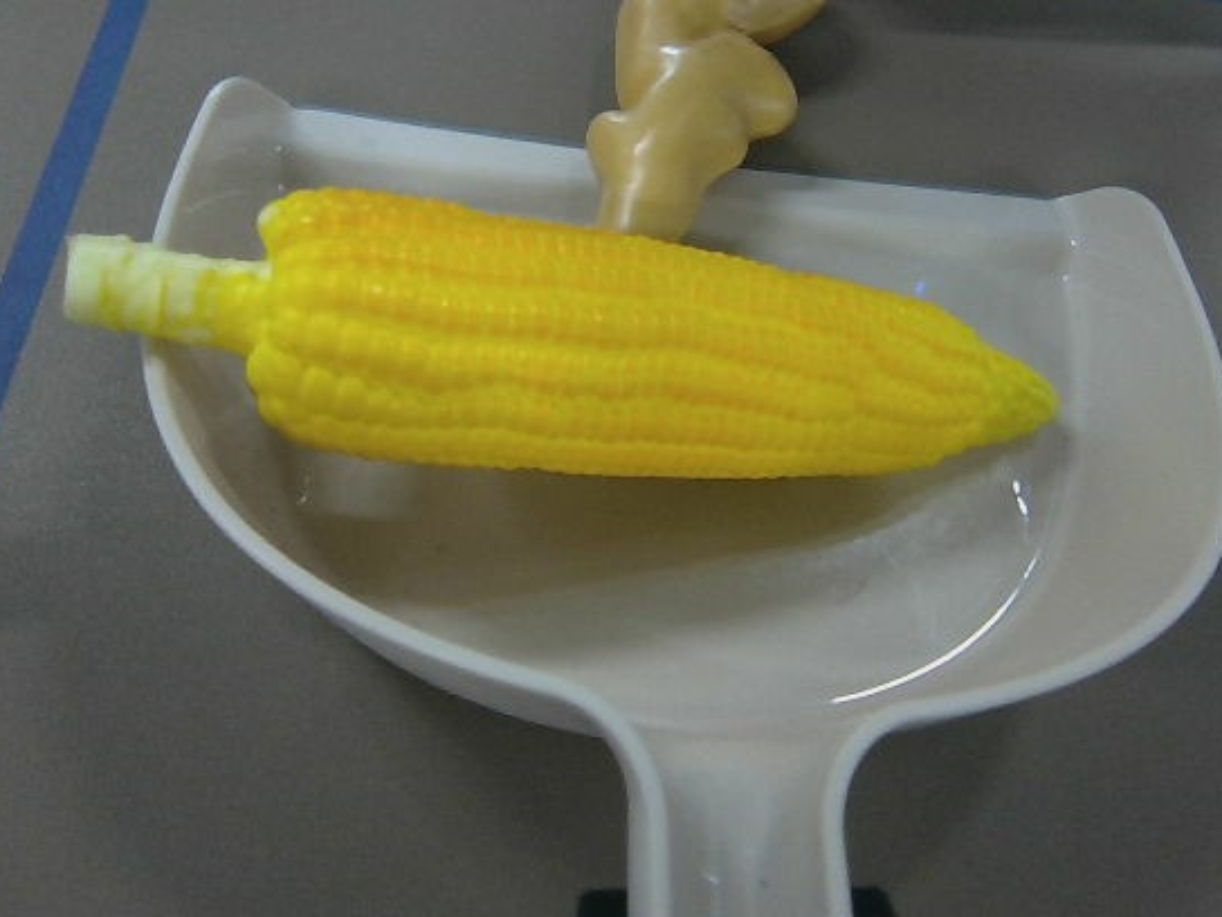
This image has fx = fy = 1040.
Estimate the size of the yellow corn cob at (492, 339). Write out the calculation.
Real size ≈ 20.7 cm
Edges: (67, 290), (1054, 404)
Size in the image = √((1054 - 67)² + (404 - 290)²) = 994 px
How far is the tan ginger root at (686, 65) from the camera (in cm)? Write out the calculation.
Real size ≈ 5.1 cm
Edges: (616, 45), (797, 99)
Size in the image = √((797 - 616)² + (99 - 45)²) = 189 px
Depth = focal length × real size / size in the image = 1040 × 5.1 / 189 = 28.1 cm
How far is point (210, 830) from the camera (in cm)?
20.0
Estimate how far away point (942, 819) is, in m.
0.22
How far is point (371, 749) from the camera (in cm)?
21.1
